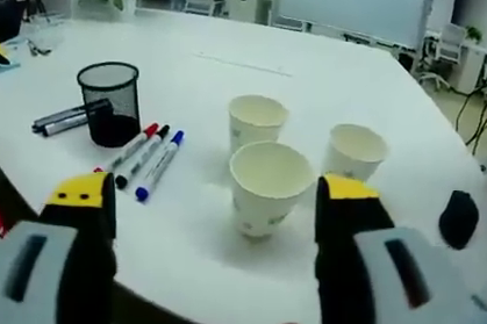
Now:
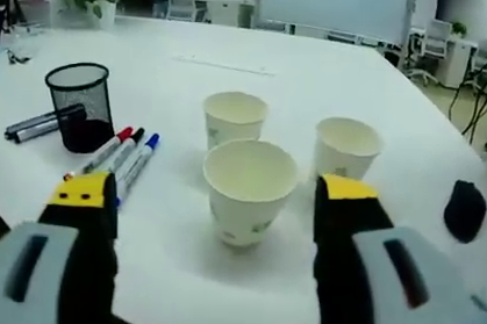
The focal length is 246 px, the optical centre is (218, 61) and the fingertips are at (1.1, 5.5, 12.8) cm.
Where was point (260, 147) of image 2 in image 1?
[280, 150]
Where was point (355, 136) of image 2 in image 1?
[363, 143]
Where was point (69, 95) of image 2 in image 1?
[100, 94]
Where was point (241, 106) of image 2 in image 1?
[262, 109]
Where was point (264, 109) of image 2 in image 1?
[284, 114]
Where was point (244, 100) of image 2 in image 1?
[265, 104]
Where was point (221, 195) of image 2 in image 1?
[245, 191]
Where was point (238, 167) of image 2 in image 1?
[260, 167]
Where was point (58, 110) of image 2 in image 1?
[86, 105]
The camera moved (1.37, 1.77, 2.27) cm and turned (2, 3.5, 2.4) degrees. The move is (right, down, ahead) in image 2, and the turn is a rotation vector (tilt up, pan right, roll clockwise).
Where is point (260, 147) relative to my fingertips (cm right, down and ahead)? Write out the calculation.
Same point in image 1: (280, 150)
Lens distortion: small
Without the rotation = (280, 150) rotated by (-2, -3.5, -2.4) degrees = (269, 156)
Parallax in x = 269 - 260 = 9 px, too small to triangulate
Depth by eye: about 20.1 cm
Right of the camera: about 3.6 cm
Down from the camera: about 7.5 cm
Offset = (right, down, depth) - fingertips = (3.6, 7.5, 20.1) - (1.1, 5.5, 12.8) = (2.5, 2.0, 7.3) cm
If I closed now, would that point be between the fingertips? no
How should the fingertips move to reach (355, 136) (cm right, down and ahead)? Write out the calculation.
Same point in image 1: (363, 143)
Lens distortion: too large to triangulate
Depth by eye: about 23.4 cm
Right of the camera: about 15.2 cm
Down from the camera: about 8.4 cm
Offset = (right, down, depth) - fingertips = (15.2, 8.4, 23.4) - (1.1, 5.5, 12.8) = (14.1, 2.9, 10.6) cm
If I closed now, would that point be between the fingertips? no
